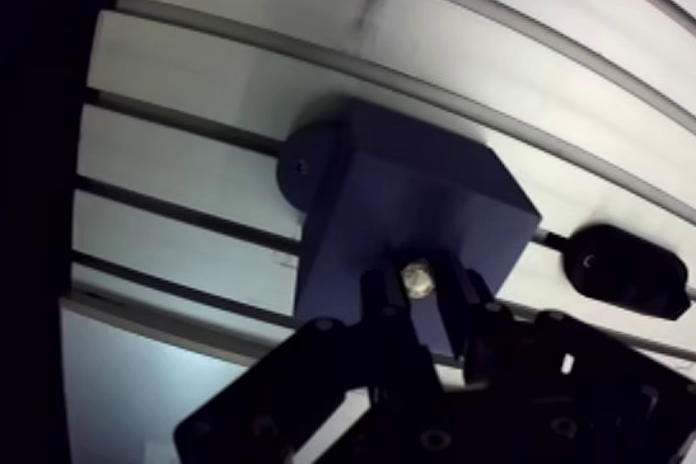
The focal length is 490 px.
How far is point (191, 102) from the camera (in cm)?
22.2
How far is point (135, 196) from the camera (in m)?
0.253
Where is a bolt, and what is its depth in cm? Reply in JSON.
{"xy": [417, 279], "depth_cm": 17.3}
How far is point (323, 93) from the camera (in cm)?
22.2
